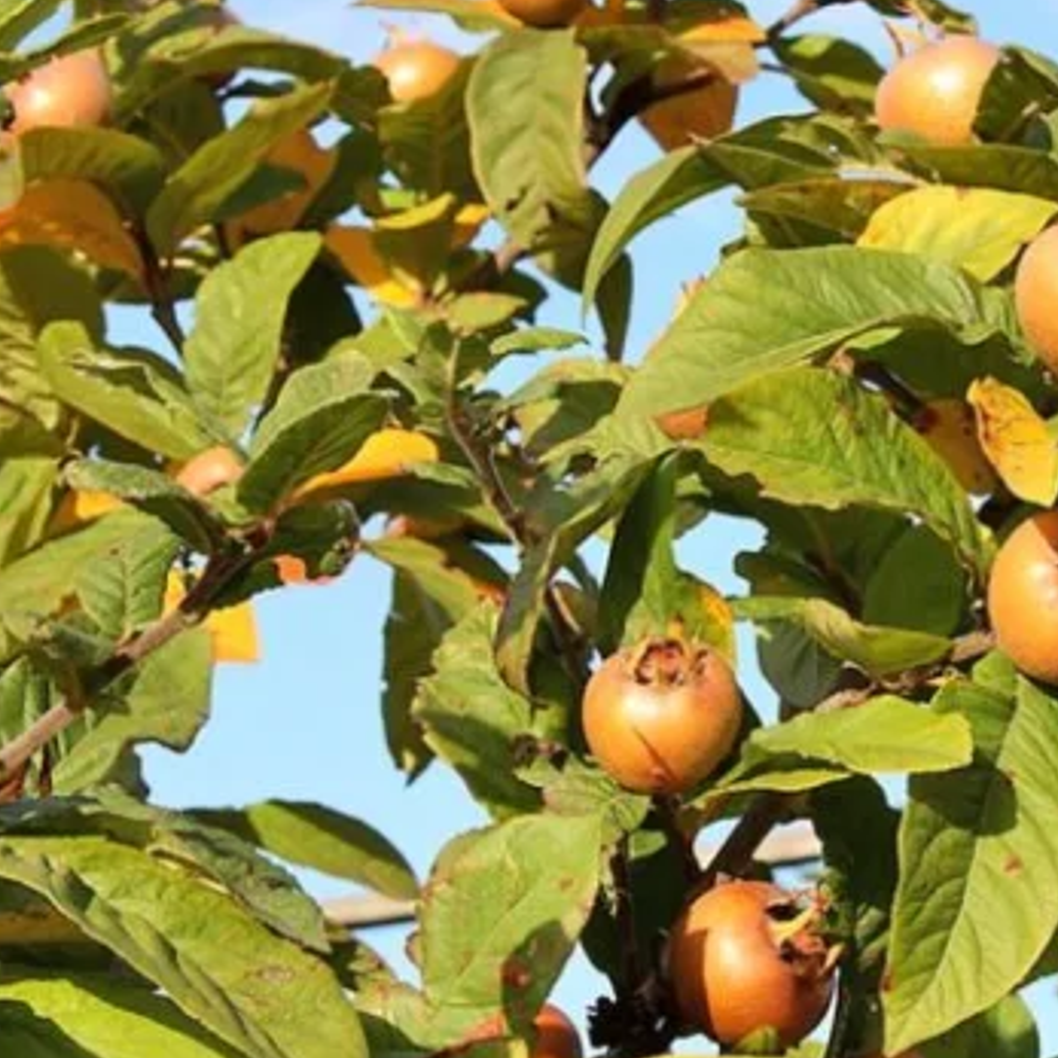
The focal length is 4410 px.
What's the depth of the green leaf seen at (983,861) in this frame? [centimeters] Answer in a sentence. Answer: Measured from the camera, the green leaf seen at (983,861) is 103 cm away.
